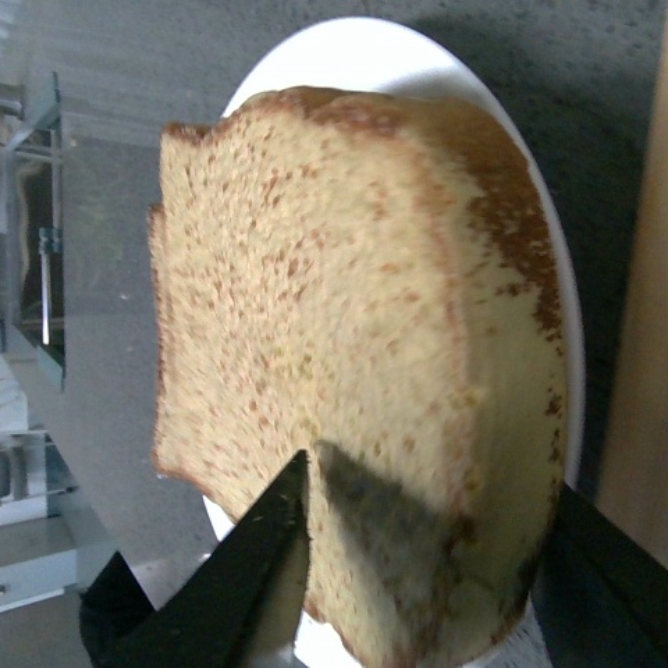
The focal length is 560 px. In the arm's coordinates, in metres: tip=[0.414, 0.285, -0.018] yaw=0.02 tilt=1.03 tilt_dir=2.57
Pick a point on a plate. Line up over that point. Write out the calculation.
Plate: pixel (351, 54)
Going straight down, the gripper lands at: (397, 465)
Error right in the picture: about -0.028 m
Error up in the picture: about 0.087 m
Picture right, in the arm's axes = (cos(yaw), sin(yaw)) = (cos(0.02), sin(0.02)) = (1.000, 0.020)
Picture up, in the arm's axes = (-sin(yaw), cos(yaw)) = (-0.020, 1.000)
Move = error right * picture right + error up * picture up = -0.028 * (1.000, 0.020) + 0.087 * (-0.020, 1.000) = (-0.030, 0.086) m
Target = tip + move = (0.414, 0.285) + (-0.030, 0.086) = (0.384, 0.371) m
Distance to move = sqrt((-0.030)^2 + 0.086^2) = 0.091 m
Lined up before moving (within 0.02 m)? 0.091 >= 0.02, so no
